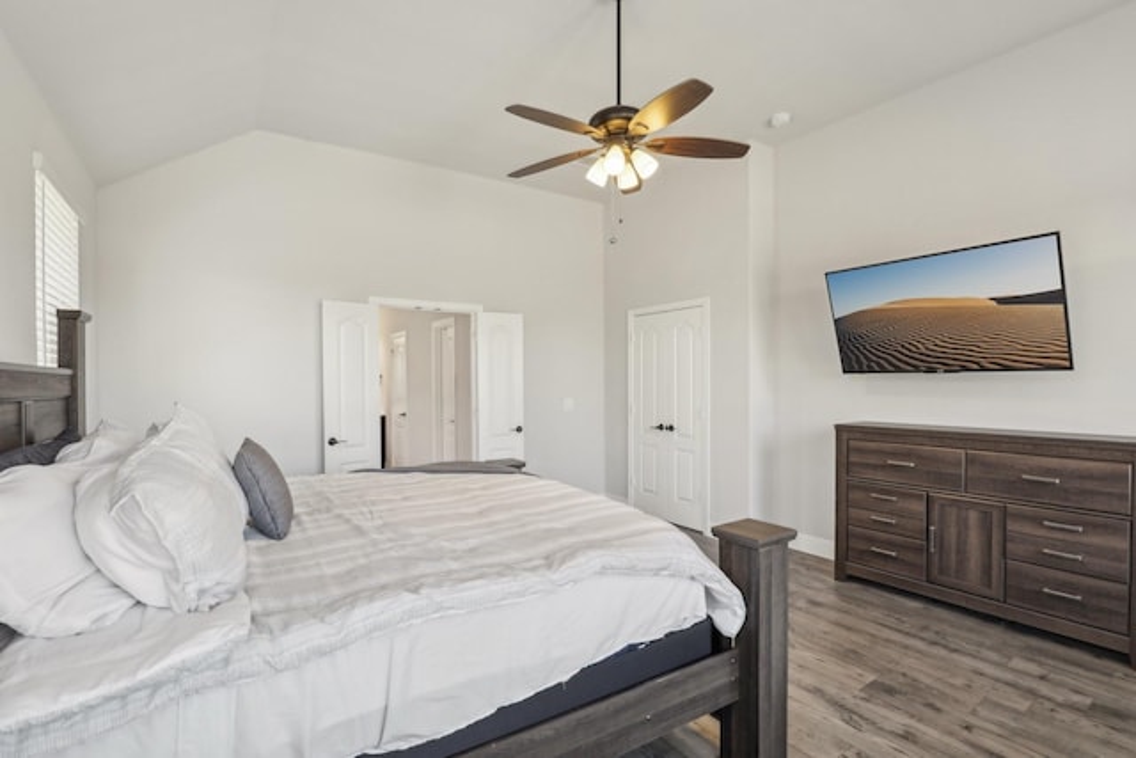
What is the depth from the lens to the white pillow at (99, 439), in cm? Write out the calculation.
Opposite edges: (55, 462), (138, 431)
True size parallel to the image plane ≈ 28.0 cm
Apparent size = √((138 - 55)² + (462 - 431)²) = 89 px
Focal length ≈ 560 px
Distance = focal length × true size / apparent size = 560 × 28.0 / 89 = 176.2 cm
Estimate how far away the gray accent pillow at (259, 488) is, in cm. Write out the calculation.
Opposite edges: (248, 437), (279, 540)
True size parallel to the image plane ≈ 36.4 cm
Apparent size = √((279 - 248)² + (540 - 437)²) = 108 px
Distance = focal length × true size / apparent size = 560 × 36.4 / 108 = 188.7 cm
